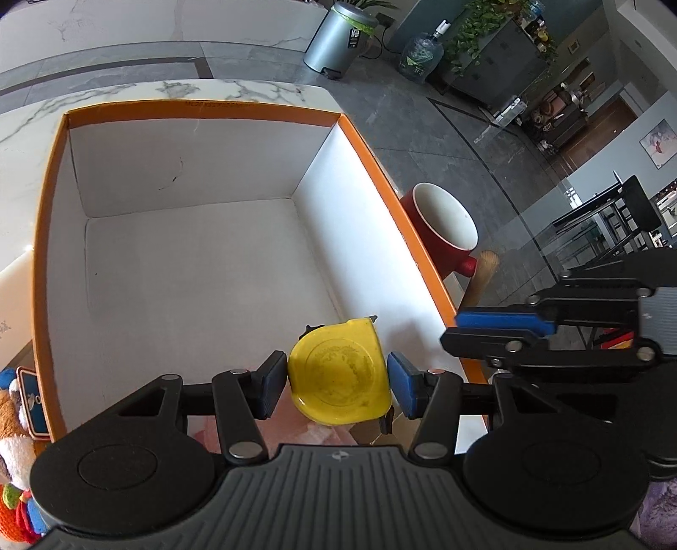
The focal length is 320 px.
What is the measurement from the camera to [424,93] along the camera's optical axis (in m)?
1.953

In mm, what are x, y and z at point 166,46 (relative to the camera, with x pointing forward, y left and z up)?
(965, 786, 1071)

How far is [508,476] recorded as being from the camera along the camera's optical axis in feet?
0.154

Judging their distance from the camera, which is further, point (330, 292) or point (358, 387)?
point (330, 292)

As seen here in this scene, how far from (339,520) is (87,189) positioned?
25.8 cm

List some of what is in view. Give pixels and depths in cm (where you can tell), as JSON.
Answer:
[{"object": "yellow tape measure", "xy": [334, 360], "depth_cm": 14.0}, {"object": "box floor", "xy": [190, 275], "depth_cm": 23.4}, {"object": "wooden handle", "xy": [482, 275], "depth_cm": 27.9}, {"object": "plush toy", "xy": [13, 423]}]

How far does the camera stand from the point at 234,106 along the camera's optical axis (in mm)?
186

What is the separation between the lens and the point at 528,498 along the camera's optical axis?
0.040 meters

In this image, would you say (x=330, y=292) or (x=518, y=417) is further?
(x=330, y=292)

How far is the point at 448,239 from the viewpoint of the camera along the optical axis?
31.0cm

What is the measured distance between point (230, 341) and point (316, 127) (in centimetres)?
18.4

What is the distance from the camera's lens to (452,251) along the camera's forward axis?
0.260 metres

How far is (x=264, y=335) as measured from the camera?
0.798ft

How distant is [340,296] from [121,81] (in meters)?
1.222

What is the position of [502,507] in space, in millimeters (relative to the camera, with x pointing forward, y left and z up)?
(40, -29, -40)

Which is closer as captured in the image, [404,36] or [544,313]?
[544,313]

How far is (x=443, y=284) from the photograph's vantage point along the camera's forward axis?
0.617 feet

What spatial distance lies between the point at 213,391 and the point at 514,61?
315.0 centimetres
